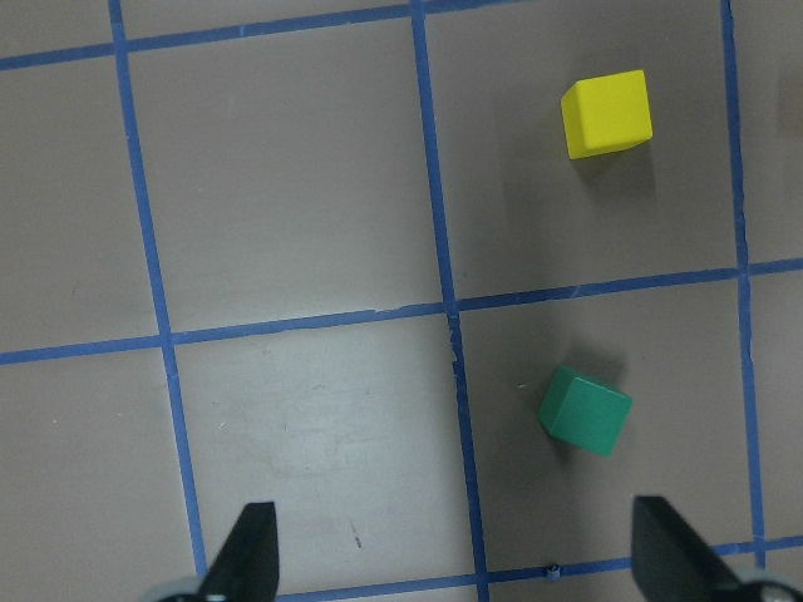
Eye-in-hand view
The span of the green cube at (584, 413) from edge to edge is 6 cm.
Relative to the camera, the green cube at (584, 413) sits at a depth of 45 cm.
